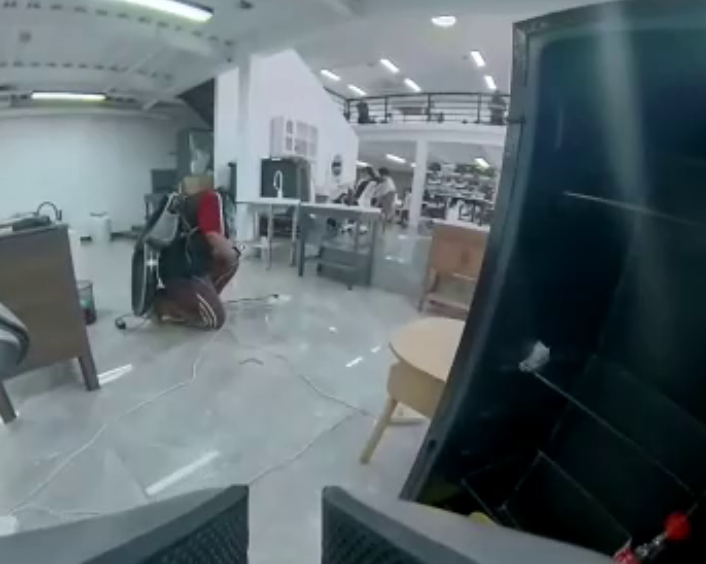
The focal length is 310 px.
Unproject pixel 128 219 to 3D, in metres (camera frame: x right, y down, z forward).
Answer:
(-4.253, -1.408, 5.132)

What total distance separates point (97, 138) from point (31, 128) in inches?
47.48

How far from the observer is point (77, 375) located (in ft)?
3.566

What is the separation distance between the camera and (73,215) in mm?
4269

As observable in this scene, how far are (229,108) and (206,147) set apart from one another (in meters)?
1.019

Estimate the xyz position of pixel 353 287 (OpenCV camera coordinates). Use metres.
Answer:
(0.002, 0.049, 3.191)

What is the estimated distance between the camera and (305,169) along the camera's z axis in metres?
4.109

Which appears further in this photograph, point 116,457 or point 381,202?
point 381,202

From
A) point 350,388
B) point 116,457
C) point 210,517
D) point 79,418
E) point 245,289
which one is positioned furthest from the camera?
point 245,289

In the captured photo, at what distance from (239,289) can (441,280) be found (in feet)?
5.859

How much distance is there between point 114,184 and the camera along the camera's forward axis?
15.801ft

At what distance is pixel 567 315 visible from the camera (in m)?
0.373

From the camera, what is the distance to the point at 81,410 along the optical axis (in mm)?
886

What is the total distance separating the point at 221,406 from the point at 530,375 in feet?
3.730

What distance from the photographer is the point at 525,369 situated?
0.379 m

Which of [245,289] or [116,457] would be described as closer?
[116,457]

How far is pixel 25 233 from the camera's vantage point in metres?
0.723

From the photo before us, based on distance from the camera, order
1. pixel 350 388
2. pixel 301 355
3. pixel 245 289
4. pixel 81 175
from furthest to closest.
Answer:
1. pixel 81 175
2. pixel 245 289
3. pixel 301 355
4. pixel 350 388

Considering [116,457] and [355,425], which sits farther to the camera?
[355,425]

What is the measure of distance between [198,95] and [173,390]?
5482 millimetres

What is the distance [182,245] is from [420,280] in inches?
85.64

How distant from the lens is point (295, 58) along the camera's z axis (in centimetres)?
426.8

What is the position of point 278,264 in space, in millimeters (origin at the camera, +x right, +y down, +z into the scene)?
(-891, -229, 3760)
